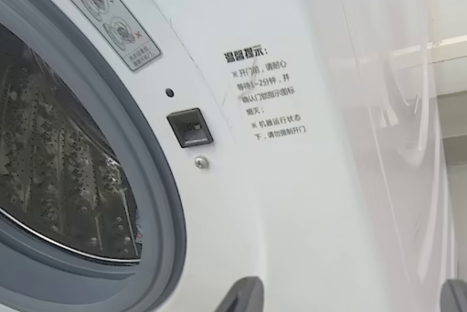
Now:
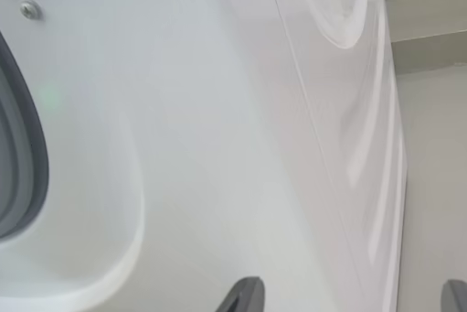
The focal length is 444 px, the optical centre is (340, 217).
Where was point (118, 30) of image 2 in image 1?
[271, 182]
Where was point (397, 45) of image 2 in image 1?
[446, 141]
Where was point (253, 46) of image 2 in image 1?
[364, 191]
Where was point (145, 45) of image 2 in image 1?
[288, 191]
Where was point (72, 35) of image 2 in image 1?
[229, 178]
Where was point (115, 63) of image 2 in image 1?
[264, 202]
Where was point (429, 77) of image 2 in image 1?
out of view
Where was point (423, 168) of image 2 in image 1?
out of view
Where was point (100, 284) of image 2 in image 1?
out of view
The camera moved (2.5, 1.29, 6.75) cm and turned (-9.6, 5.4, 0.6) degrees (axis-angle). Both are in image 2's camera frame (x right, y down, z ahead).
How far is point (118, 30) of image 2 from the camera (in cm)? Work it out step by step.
Match in image 1: (271, 182)
Lens distortion: small
Without the rotation = (271, 182) rotated by (9.6, -5.4, -0.6) degrees = (224, 105)
Disparity in x = 224 - 118 = 106 px
Pixels from centre = 224 - 340 = -116 px
Depth = (focal length * move right - pixels from centre * move ahead) / disparity = (444 * 2.5 - (-116) * 6.75) / 106 = (1110 - (-783)) / 106 = 1893 / 106 = 17.9 cm
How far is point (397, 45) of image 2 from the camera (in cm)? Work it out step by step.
Match in image 1: (446, 141)
Lens distortion: small
Without the rotation = (446, 141) rotated by (9.6, -5.4, -0.6) degrees = (405, 63)
Disparity in y = 63 - 45 = 18 px
Pixels from centre = 63 - 217 = -154 px
Depth = (focal length * move down - pixels from centre * move ahead) / disparity = (444 * 1.29 - (-154) * 6.75) / 18 = (572.76 - (-1039.5)) / 18 = 1612.26 / 18 = 89.6 cm
